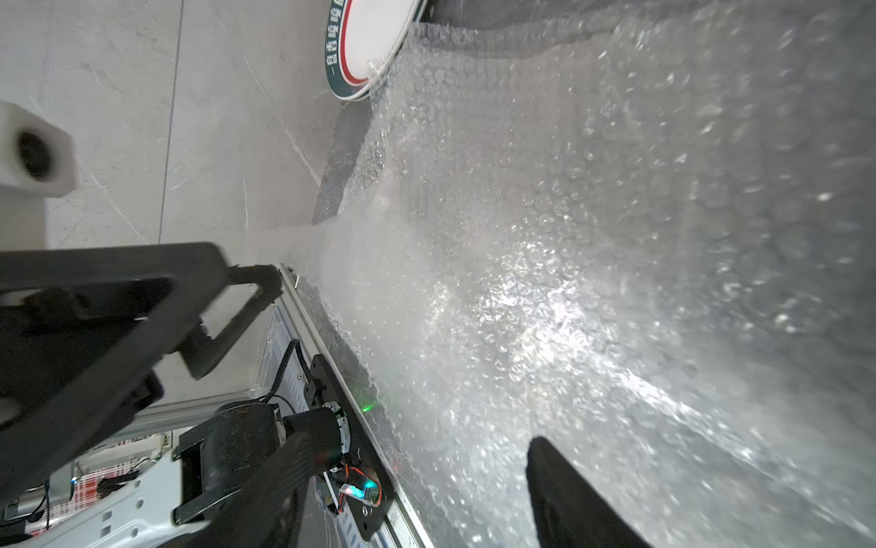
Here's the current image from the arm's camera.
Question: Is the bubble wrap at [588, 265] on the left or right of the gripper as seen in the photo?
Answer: right

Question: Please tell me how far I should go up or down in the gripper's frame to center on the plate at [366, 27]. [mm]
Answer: 168 mm up

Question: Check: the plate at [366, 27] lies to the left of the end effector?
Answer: yep

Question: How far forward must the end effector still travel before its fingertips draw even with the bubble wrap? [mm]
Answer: approximately 98 mm

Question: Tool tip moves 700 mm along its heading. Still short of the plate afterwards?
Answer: nope

